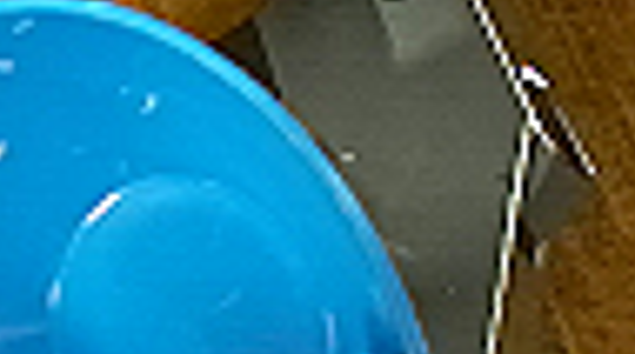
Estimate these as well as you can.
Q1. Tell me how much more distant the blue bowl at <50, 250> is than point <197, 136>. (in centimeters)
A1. Seen from the camera, the blue bowl at <50, 250> lies further off than point <197, 136> by about 3.0 cm.

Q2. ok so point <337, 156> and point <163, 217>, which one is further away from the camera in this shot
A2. From the camera's viewpoint, the farther of point <337, 156> and point <163, 217> is point <337, 156>.

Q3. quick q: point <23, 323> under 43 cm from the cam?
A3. yes

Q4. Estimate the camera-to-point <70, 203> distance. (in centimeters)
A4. In this image, the depth of point <70, 203> is roughly 18.8 cm.

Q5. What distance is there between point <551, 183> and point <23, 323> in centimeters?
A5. Taking depth into account, point <551, 183> and point <23, 323> are 46.6 cm apart.

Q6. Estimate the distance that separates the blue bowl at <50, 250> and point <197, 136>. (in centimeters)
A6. In the real scene, the blue bowl at <50, 250> and point <197, 136> are separated by 7.0 cm, point to point.

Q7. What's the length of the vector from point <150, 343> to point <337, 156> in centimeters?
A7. The 3D distance between point <150, 343> and point <337, 156> comes to 43.6 cm.

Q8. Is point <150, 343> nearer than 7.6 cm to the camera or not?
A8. no

